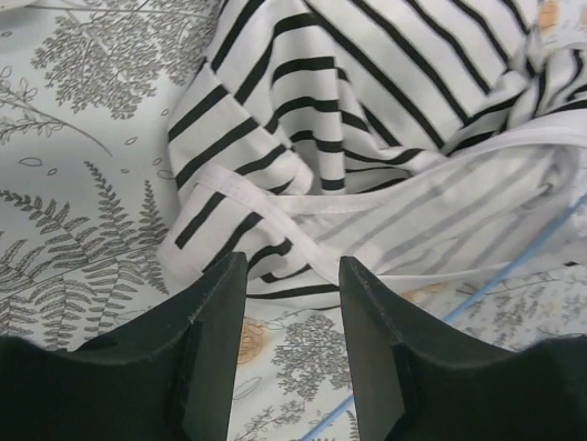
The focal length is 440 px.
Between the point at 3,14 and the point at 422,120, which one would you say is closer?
the point at 3,14

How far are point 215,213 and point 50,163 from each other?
8.3cm

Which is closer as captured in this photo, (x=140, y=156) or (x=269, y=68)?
(x=269, y=68)

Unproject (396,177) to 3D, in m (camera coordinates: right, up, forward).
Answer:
(0.051, 0.021, 0.214)

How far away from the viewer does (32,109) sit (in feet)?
0.621

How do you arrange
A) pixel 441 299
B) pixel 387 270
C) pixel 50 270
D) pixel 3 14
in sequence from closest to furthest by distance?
pixel 3 14, pixel 50 270, pixel 387 270, pixel 441 299

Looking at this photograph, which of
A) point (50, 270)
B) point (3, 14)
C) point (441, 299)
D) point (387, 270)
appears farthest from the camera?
point (441, 299)

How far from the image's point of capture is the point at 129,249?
219 millimetres

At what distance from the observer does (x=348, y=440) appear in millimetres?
309

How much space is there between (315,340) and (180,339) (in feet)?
0.691

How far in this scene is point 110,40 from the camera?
0.196m

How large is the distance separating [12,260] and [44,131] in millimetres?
61

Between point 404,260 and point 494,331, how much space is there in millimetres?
160

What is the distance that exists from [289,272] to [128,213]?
86 millimetres

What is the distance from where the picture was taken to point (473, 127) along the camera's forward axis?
24.0 centimetres

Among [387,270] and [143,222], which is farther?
[387,270]

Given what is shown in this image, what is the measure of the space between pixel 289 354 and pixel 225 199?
131 millimetres

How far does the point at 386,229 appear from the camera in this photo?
0.223 m

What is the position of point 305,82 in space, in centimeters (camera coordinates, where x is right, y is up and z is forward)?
(0.5, 6.2, 19.3)

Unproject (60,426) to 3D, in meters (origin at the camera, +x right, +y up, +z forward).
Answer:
(-0.022, -0.019, 0.041)

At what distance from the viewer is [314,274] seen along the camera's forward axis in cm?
20.9

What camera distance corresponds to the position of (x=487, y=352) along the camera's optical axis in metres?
0.071

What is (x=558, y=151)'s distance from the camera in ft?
0.738
